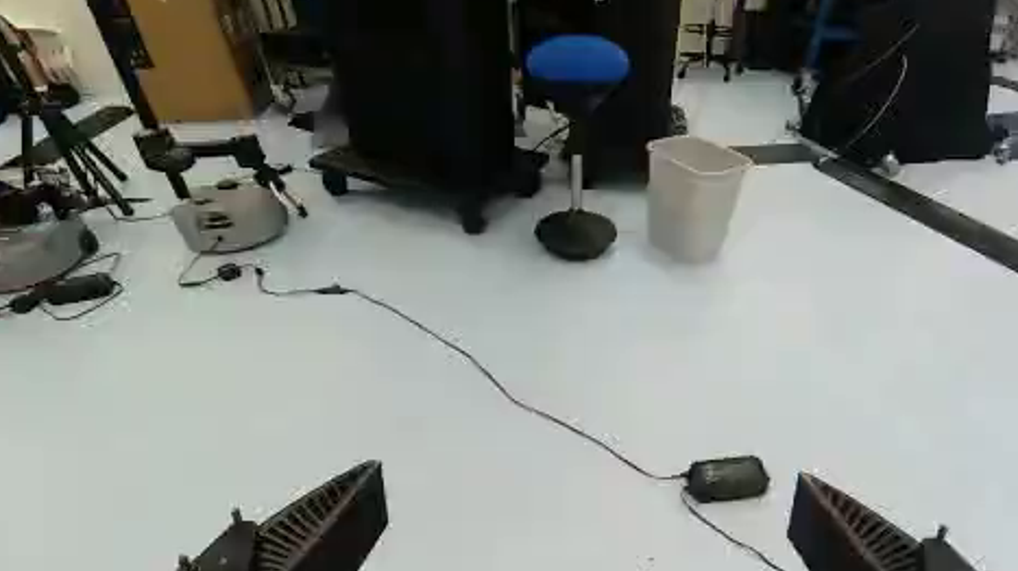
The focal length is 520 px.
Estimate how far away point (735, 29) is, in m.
4.692
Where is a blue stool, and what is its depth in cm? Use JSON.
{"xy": [574, 68], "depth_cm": 143.1}
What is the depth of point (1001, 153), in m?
3.005
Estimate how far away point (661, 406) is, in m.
1.422
